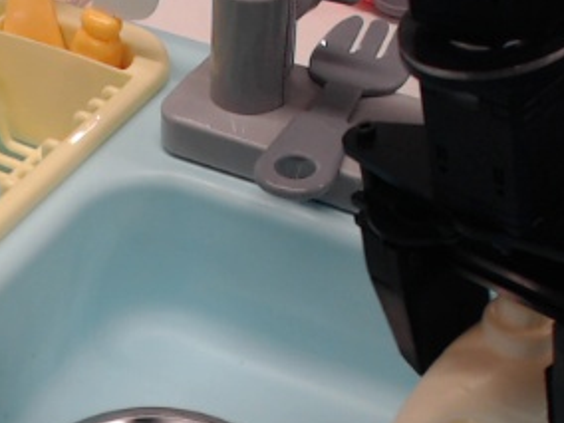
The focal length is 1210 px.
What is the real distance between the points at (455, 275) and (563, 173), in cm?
6.3
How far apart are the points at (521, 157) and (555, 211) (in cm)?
2.1
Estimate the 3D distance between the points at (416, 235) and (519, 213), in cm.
4.5
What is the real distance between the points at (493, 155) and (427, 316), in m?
0.073
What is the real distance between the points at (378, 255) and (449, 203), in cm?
3.5
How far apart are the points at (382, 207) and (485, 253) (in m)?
0.030
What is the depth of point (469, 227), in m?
0.272
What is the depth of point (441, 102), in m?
0.258
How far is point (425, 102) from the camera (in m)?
0.262
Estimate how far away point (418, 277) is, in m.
0.311
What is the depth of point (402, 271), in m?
0.305
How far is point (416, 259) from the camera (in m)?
0.303
